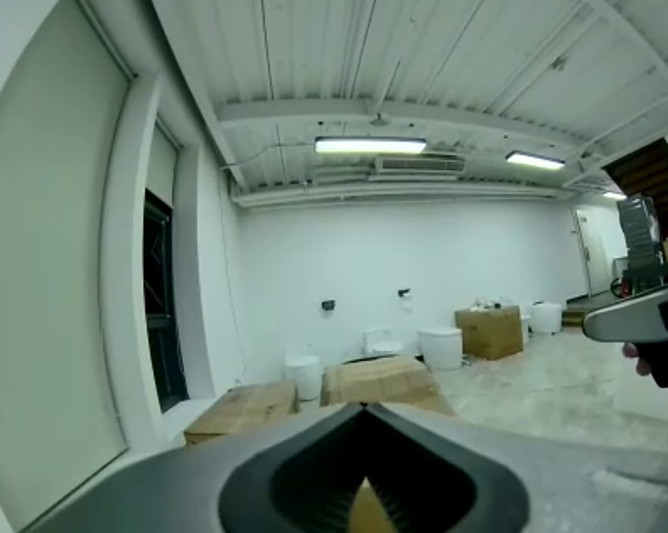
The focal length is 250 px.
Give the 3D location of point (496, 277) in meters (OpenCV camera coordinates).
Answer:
(2.541, 0.152, 3.533)

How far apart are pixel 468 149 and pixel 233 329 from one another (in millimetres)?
3535

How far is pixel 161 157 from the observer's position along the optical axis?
1710 millimetres

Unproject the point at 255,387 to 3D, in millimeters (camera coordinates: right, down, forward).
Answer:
(-524, 782, 1548)

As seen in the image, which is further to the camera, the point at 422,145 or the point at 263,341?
the point at 263,341

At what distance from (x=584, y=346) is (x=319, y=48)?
4108 millimetres

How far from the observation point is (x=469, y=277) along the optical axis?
349.1 centimetres

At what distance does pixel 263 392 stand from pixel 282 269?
78.03 inches

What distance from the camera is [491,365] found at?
8.224ft

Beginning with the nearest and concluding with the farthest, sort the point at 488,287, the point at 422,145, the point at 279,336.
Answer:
the point at 422,145, the point at 279,336, the point at 488,287

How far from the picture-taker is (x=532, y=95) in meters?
1.893

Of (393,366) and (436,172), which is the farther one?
(436,172)

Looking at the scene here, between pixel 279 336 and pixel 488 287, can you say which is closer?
pixel 279 336

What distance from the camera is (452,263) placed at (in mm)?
3502

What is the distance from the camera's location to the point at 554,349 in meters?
2.412

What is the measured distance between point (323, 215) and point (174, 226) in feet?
6.479

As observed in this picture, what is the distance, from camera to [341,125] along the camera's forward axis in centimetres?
243.1

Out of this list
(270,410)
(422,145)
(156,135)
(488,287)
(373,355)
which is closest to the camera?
(270,410)

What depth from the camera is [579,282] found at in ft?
12.357

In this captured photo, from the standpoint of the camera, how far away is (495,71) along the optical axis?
1.705m

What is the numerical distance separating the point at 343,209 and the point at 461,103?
196.4cm

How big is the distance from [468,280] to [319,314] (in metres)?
2.230

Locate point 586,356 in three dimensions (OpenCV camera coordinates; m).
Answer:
(2.718, 0.959, 1.914)
